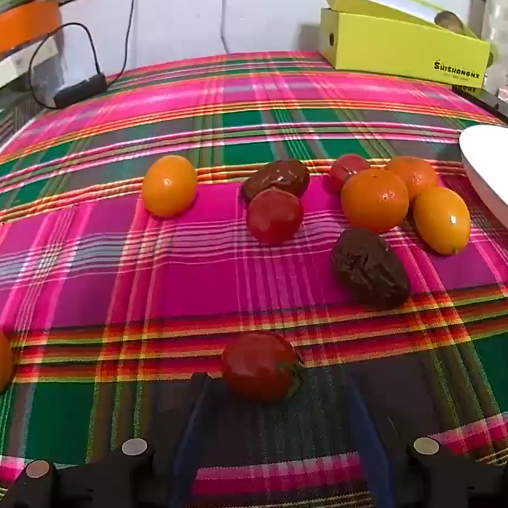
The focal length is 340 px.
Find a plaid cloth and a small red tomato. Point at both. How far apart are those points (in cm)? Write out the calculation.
Plaid cloth: pixel (114, 302), depth ≈ 15.3 cm
Small red tomato: pixel (274, 214), depth ≈ 16.4 cm
Offset across the image ≈ 8.9 cm
Depth offset = 16.4 - 15.3 = 1.1 cm
Distance = sqrt(offset across the image^2 + depth offset^2) = sqrt(8.9^2 + 1.1^2) = 9.0 cm
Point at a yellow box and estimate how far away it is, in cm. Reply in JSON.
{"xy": [363, 35], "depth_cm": 38.2}
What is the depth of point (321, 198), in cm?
20.1
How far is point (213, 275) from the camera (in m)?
0.163
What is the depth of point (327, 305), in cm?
15.2
